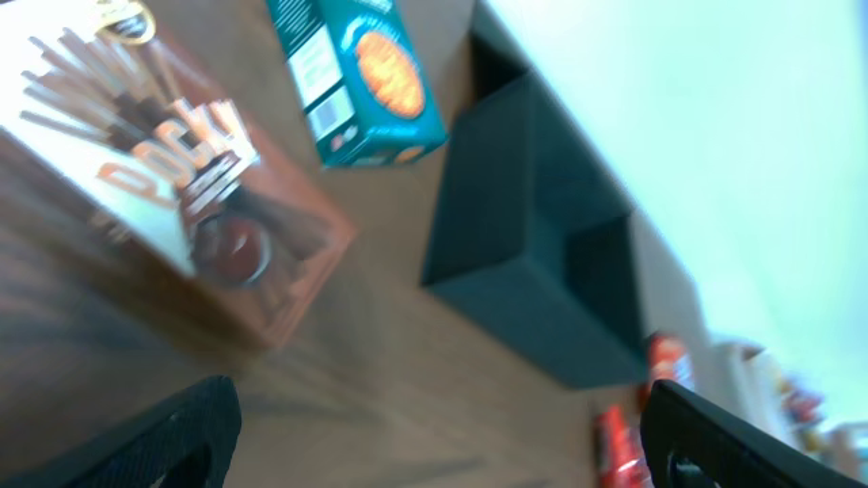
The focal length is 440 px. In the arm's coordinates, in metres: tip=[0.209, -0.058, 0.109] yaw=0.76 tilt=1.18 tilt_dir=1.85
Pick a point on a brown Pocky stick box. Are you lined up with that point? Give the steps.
Brown Pocky stick box: pixel (125, 119)
Going straight down, the gripper lands at: (192, 434)
Error right in the image ~ -0.062 m
Error up in the image ~ 0.100 m
Image right, in the arm's axes = (cos(yaw), sin(yaw)) = (cos(0.76), sin(0.76)) = (0.725, 0.689)
Image up, in the arm's axes = (-sin(yaw), cos(yaw)) = (-0.689, 0.725)
Move = error right * image right + error up * image up = -0.062 * (0.725, 0.689) + 0.100 * (-0.689, 0.725) = (-0.114, 0.030) m
New position = tip + move = (0.209, -0.058) + (-0.114, 0.030) = (0.095, -0.028) m
Length of the move = sqrt((-0.114)**2 + 0.030**2) = 0.118 m
Lined up (within 0.02 m)? 0.118 >= 0.02, so no
